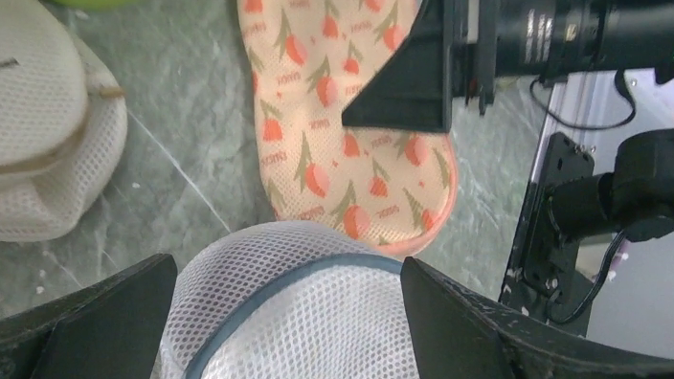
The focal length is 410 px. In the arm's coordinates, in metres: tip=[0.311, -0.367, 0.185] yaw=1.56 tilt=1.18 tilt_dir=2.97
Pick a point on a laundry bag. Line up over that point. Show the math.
Laundry bag: at (12, 111)
Spot straight below the gripper: (237, 282)
Offset right in the image ≈ -0.129 m
Offset up in the image ≈ 0.098 m
Image right, in the arm's axes = (cos(yaw), sin(yaw)) = (cos(1.56), sin(1.56)) = (0.011, 1.000)
Image up, in the arm's axes = (-sin(yaw), cos(yaw)) = (-1.000, 0.011)
Move = offset right × image right + offset up × image up = -0.129 × (0.011, 1.000) + 0.098 × (-1.000, 0.011) = (-0.099, -0.128) m
New position = tip + move = (0.311, -0.367) + (-0.099, -0.128) = (0.212, -0.495) m
Distance to move = √((-0.099)² + (-0.128)²) = 0.162 m
Lined up before the move (within 0.02 m)? 0.162 ≥ 0.02, so no
